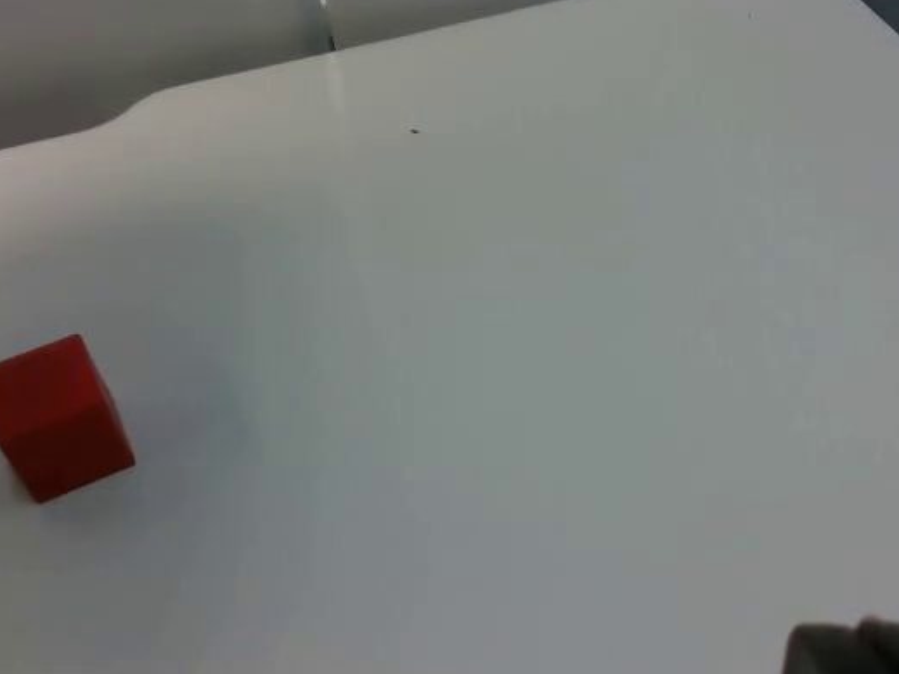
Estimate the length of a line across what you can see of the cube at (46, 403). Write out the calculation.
Real span ≈ 6.8 cm
Edges: (26, 352), (80, 486)
Span in the image = sqrt((80 - 26)^2 + (486 - 352)^2) = 144 px
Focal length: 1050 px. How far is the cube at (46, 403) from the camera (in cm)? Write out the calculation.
Depth = focal length * real span / span in the image = 1050 * 6.8 / 144 = 49.6 cm
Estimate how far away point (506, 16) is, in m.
0.771
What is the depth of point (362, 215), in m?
0.633
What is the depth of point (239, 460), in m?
0.517
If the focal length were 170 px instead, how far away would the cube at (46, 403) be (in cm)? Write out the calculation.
Depth = focal length * real span / span in the image = 170 * 6.8 / 144 = 8.0 cm
